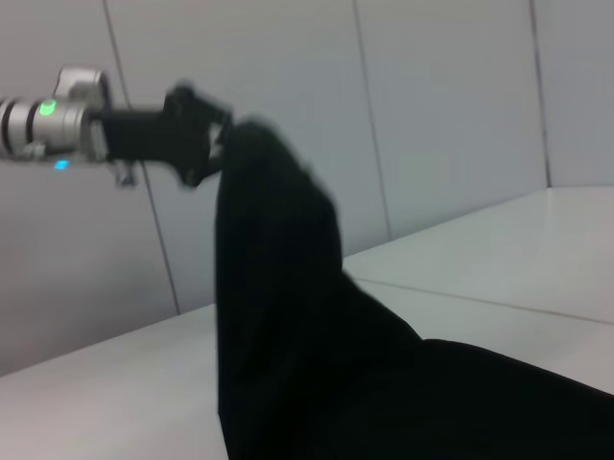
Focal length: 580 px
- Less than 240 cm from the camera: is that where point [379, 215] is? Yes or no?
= Yes
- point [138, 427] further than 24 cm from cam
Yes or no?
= Yes
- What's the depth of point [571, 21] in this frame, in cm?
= 110.4
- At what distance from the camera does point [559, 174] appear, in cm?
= 120.5
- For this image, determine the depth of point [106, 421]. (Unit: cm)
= 51.6
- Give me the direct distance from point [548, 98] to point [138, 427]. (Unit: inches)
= 40.3
